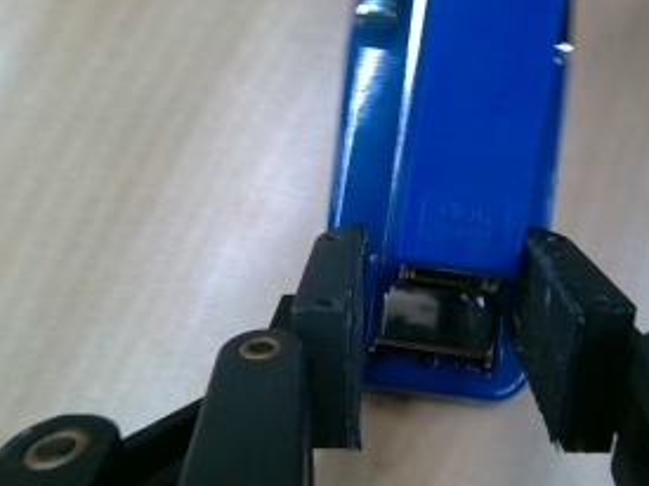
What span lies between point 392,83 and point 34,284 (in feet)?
0.308

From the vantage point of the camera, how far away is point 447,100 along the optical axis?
7.8 cm

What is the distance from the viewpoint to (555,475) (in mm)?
108

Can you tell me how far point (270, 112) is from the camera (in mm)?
136

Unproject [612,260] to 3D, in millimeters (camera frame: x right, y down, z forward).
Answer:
(72, 4, 121)

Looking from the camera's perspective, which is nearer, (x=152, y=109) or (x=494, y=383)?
(x=494, y=383)

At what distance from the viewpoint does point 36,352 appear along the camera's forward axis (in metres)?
0.123

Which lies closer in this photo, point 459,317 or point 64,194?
point 459,317

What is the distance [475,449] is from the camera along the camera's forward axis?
0.111 meters

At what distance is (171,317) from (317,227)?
4.0cm

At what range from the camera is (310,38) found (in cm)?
14.1

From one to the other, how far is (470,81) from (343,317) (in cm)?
4.1

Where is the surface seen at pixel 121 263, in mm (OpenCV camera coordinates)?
(-47, 5, 127)

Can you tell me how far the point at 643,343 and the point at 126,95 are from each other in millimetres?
130

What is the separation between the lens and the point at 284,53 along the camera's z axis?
0.140 meters

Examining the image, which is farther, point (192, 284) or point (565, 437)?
point (192, 284)

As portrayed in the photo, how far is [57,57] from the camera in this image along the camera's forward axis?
143mm

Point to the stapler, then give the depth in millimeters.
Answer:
[454, 154], 78 millimeters
